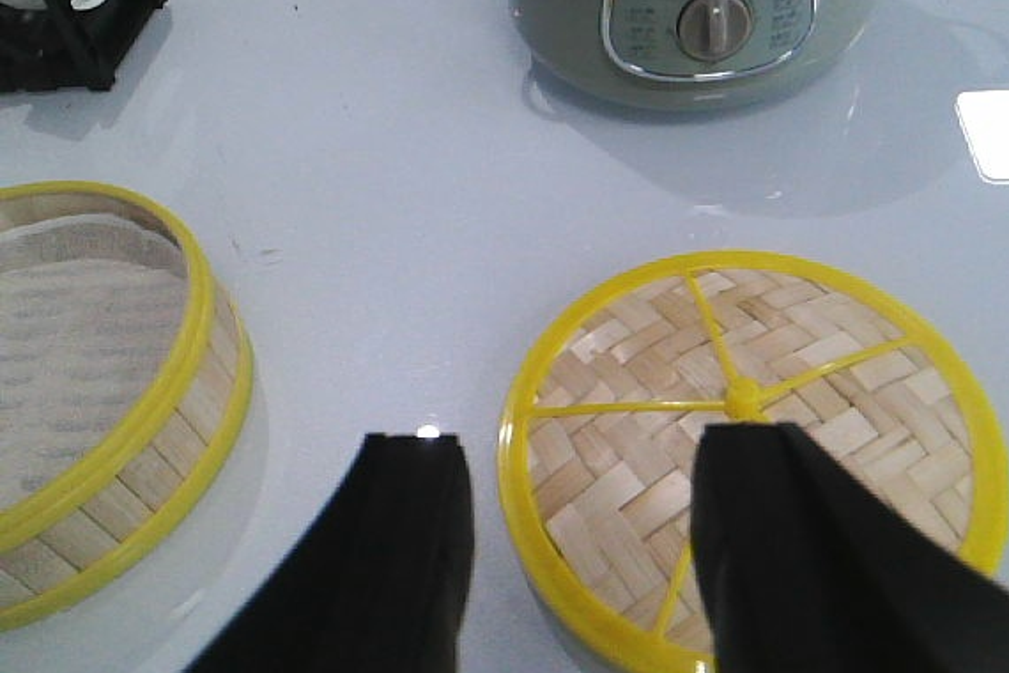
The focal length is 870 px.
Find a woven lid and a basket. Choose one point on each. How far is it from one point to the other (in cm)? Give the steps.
Woven lid: at (691, 342), depth ≈ 40.6 cm
Basket: at (124, 342), depth ≈ 43.5 cm
Difference in the image plane ≈ 27.7 cm
Depth difference = 43.5 − 40.6 = 2.9 cm
Total distance = √(difference in the image plane² + depth difference²) = √(27.7² + 2.9²) = 27.9 cm
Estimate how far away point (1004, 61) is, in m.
0.574
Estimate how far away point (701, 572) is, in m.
0.106
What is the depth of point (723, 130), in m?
0.552
